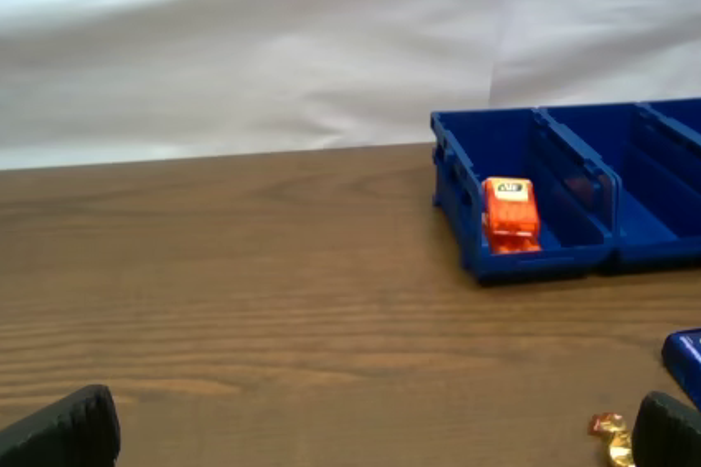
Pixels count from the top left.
(1) How far ahead, along the approach direction, is the blue tray at pixel (690, 180) from the gripper fingers (centimeters)? Answer in JSON.
Solution: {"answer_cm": 34.6}
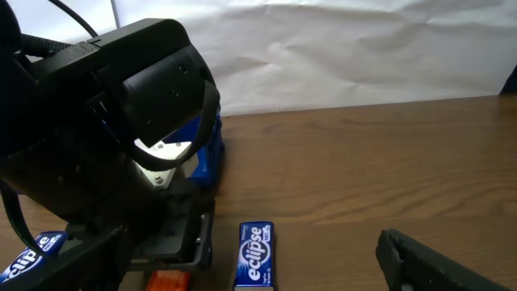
(2) How far ahead, along the approach direction, is the blue pack at pixel (51, 239) from the gripper fingers (centimeters)? Answer in JSON.
Solution: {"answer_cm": 13.8}
